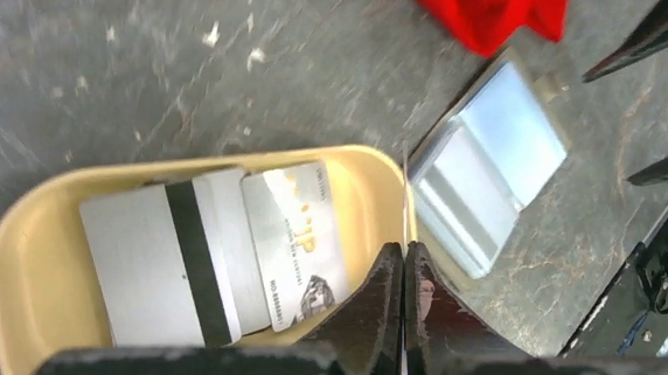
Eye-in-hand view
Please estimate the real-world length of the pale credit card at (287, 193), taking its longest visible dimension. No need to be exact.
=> Approx. 84 millimeters.
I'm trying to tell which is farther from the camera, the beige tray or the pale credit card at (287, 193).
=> The pale credit card.
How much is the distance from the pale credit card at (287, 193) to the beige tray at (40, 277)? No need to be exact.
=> Approx. 116 millimeters.
